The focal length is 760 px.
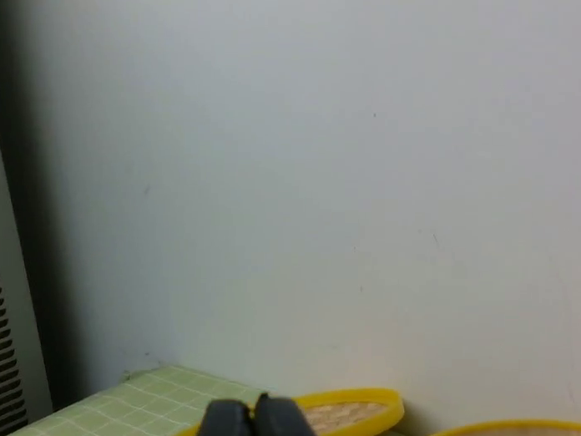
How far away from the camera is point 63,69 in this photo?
3.853 feet

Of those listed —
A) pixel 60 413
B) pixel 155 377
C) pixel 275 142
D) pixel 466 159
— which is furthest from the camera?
pixel 155 377

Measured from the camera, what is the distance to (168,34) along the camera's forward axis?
0.992 meters

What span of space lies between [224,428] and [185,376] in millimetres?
1026

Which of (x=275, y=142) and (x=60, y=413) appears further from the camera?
(x=60, y=413)

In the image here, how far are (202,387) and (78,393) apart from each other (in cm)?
43.6

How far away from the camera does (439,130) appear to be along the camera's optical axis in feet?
2.476

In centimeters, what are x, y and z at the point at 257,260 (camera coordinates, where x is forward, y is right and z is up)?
(96.9, -4.2, -5.4)

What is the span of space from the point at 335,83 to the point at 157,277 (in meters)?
0.454

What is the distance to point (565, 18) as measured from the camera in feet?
2.154

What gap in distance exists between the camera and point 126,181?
3.698 ft

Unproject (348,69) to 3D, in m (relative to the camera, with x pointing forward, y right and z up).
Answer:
(0.812, 0.060, 0.155)

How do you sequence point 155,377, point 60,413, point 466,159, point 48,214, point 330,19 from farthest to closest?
1. point 48,214
2. point 155,377
3. point 60,413
4. point 330,19
5. point 466,159

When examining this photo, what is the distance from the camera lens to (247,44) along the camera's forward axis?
0.900 m

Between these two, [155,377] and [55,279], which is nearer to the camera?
[155,377]

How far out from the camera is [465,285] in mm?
772

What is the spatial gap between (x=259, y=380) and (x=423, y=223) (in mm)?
361

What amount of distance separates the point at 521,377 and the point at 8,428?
2.589 feet

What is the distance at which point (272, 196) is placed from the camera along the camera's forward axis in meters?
0.926

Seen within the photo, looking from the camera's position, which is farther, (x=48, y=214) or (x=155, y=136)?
(x=48, y=214)

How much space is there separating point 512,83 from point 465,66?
0.049 meters

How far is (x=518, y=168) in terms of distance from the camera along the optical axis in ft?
2.327

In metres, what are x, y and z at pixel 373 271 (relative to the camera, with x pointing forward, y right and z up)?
(0.847, 0.092, -0.059)
